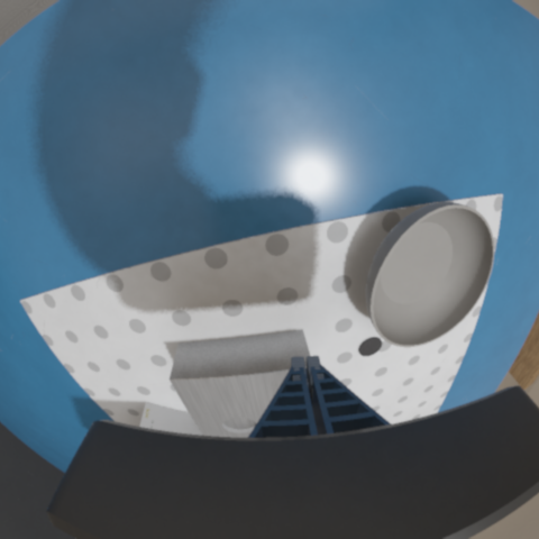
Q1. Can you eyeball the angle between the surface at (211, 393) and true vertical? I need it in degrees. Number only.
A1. 90

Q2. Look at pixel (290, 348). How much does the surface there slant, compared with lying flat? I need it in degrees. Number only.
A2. 90

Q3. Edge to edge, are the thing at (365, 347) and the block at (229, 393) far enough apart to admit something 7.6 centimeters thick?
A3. No.

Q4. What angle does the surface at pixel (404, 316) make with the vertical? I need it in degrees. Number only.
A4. 51

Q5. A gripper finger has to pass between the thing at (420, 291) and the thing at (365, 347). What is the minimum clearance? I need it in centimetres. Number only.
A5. 2.3

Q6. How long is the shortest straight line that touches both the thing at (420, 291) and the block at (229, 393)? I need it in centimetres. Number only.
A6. 4.4

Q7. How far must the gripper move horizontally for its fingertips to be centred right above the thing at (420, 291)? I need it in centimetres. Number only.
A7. 9.8

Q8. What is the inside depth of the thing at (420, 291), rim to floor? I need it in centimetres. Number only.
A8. 2.7

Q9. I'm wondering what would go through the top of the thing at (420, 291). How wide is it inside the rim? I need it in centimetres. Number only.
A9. 10.0

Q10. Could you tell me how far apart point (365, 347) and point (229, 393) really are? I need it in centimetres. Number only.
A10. 11.2

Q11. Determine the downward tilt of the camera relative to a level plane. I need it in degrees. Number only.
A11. 62

